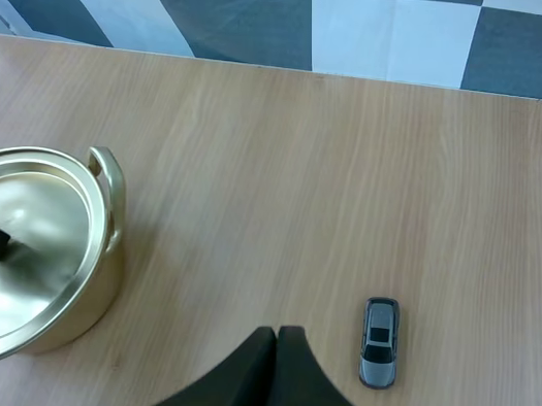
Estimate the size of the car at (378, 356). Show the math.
True size: about 6.5 cm
Edge pixels: (376, 388), (382, 298)
Size in pixels = sqrt((382 - 376)^2 + (388 - 298)^2) = 90 px
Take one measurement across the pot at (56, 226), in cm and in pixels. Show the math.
True size: about 15.3 cm
Edge pixels: (58, 151), (58, 345)
Size in pixels = 345 - 151 = 194 px
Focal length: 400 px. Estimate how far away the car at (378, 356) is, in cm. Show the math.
Depth = focal length * true size / size in pixels = 400 * 6.5 / 90 = 28.9 cm
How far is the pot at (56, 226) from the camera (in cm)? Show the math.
Depth = focal length * true size / size in pixels = 400 * 15.3 / 194 = 31.5 cm
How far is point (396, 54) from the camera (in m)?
0.398
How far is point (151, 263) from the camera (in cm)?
35.0
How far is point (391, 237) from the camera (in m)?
0.347
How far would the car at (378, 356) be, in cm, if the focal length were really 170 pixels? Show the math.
Depth = focal length * true size / size in pixels = 170 * 6.5 / 90 = 12.3 cm
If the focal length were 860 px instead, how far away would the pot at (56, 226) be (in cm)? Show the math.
Depth = focal length * true size / size in pixels = 860 * 15.3 / 194 = 67.8 cm
